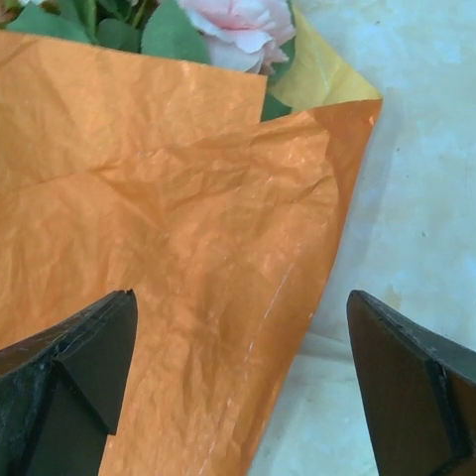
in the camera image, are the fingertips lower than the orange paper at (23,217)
yes
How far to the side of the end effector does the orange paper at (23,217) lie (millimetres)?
left 119
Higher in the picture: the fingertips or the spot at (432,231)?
the spot at (432,231)
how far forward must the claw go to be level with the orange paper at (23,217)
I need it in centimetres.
7.9
